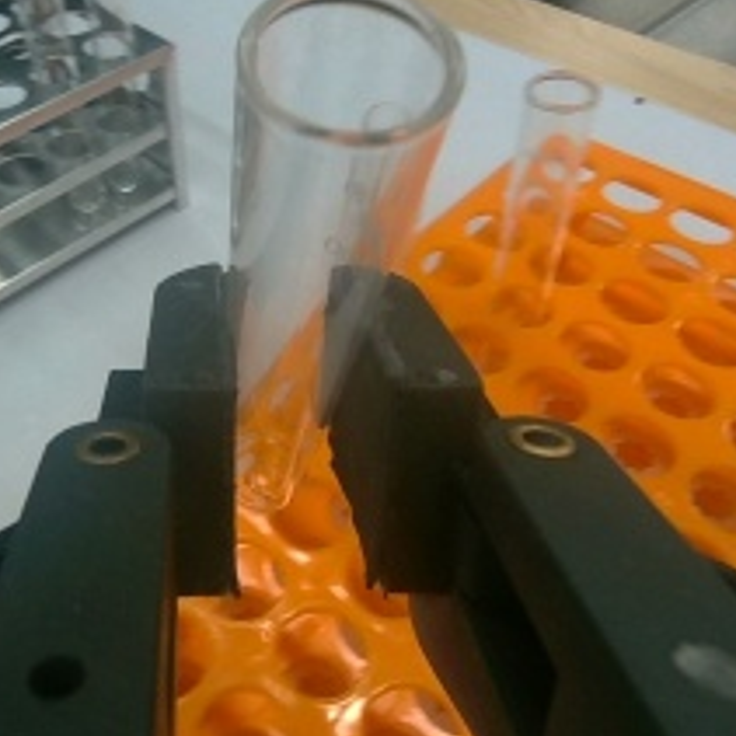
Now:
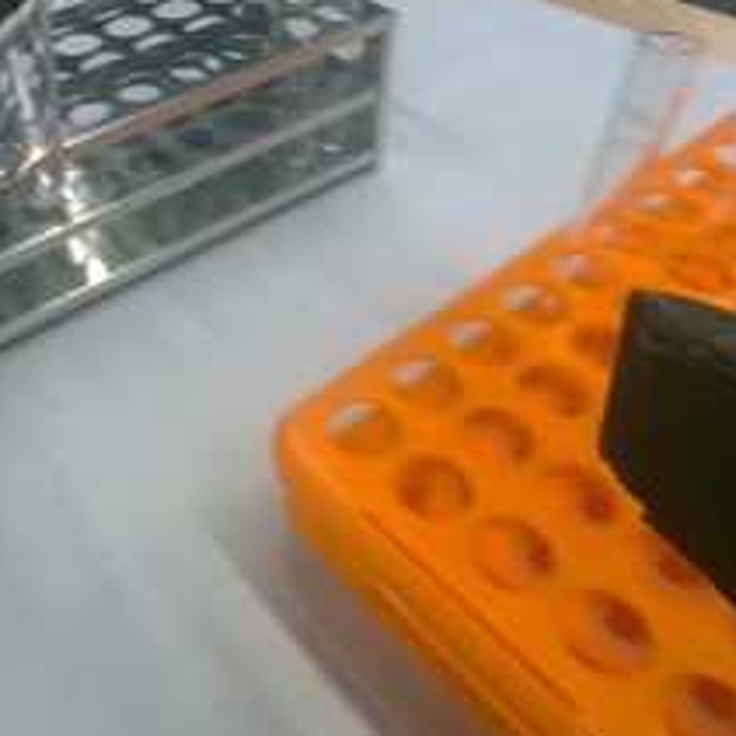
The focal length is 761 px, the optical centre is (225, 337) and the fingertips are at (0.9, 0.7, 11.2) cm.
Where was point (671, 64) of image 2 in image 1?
[387, 151]
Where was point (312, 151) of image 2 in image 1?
[104, 194]
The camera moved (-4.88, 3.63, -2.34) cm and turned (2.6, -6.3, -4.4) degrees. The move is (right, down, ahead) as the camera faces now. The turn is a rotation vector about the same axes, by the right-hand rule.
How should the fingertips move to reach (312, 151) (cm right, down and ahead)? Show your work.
Same point in image 1: (104, 194)
Lens distortion: small
With the camera's turn undone = (104, 194) rotated by (-2.6, 6.3, 4.4) degrees = (199, 225)
Parallax in x = 199 - 312 = -113 px
Pixels from centre = 199 - 225 = -26 px
Depth = (focal length * move right - pixels from centre * move ahead) / parallax = (761 * (-4.88) - (-26) * (-2.34)) / (-113) = (-3713.68 - 60.84) / (-113) = -3774.52 / (-113) = 33.4 cm
Right of the camera = (x - centre x) * depth / focal length = (312 - 225) * 33.4 / 761 = 3.8 cm
Down from the camera = (y - centre y) * depth / focal length = (151 - 337) * 33.4 / 761 = -8.2 cm
Offset = (right, down, depth) - fingertips = (3.8, -8.2, 33.4) - (0.9, 0.7, 11.2) = (2.9, -8.9, 22.2) cm
Between the fingers? no
